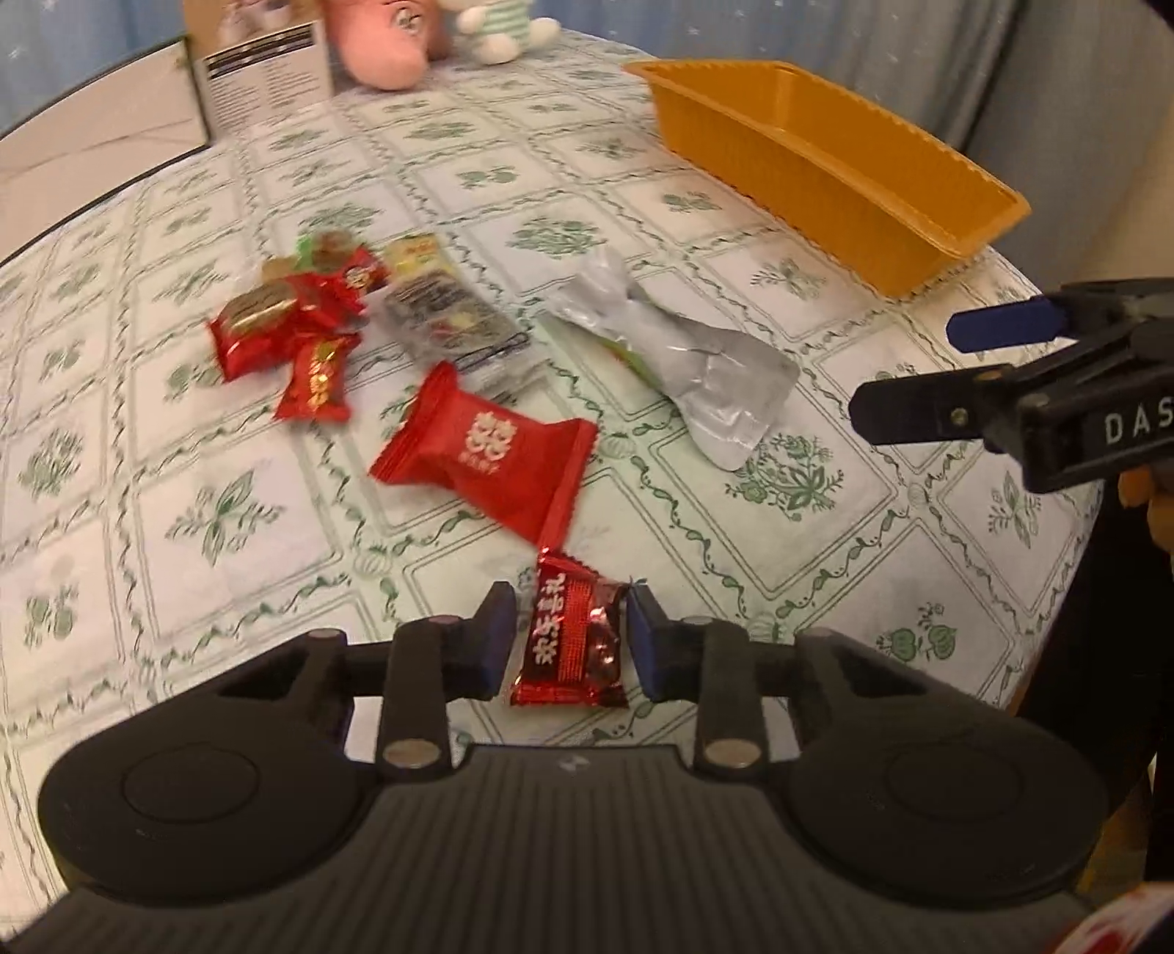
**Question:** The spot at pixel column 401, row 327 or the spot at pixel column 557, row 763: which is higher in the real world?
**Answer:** spot at pixel column 557, row 763

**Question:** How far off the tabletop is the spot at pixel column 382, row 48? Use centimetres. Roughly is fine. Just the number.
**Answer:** 5

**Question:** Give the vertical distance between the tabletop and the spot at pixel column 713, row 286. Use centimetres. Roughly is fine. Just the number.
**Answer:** 0

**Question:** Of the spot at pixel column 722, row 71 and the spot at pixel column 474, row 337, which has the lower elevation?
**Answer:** spot at pixel column 474, row 337

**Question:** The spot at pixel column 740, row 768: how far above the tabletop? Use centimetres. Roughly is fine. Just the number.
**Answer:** 10

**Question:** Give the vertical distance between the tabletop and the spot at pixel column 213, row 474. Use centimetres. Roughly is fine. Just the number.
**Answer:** 0

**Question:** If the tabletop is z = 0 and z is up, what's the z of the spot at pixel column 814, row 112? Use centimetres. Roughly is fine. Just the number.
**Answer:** 3

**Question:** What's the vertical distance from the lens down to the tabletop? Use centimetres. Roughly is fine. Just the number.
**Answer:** 17

